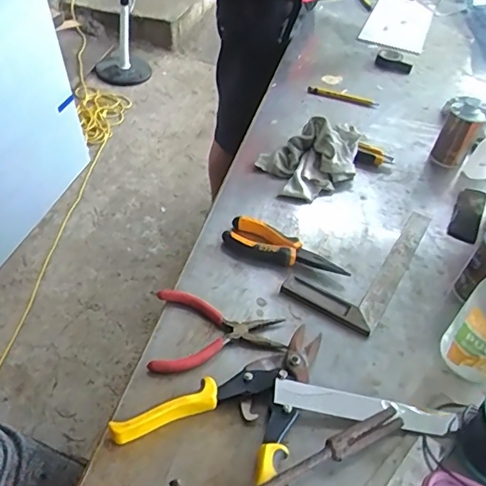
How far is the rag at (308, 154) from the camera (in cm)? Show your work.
Edge pixels: (278, 194), (360, 134)
True size across the view ~ 15.4 cm
Size in the image = sqrt((360 - 278)**2 + (194 - 134)**2) = 102 px
Focal length ~ 500 px
Distance = focal length * true size / size in the image = 500 * 15.4 / 102 = 75.5 cm
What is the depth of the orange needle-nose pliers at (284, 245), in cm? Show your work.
Edge pixels: (233, 219), (350, 276)
True size across the view ~ 16.3 cm
Size in the image = sqrt((350 - 233)**2 + (276 - 219)**2) = 130 px
Distance = focal length * true size / size in the image = 500 * 16.3 / 130 = 62.7 cm
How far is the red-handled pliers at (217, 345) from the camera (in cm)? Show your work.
Edge pixels: (147, 367), (285, 319)
True size across the view ~ 15.8 cm
Size in the image = sqrt((285 - 147)**2 + (367 - 319)**2) = 146 px
Distance = focal length * true size / size in the image = 500 * 15.8 / 146 = 54.1 cm
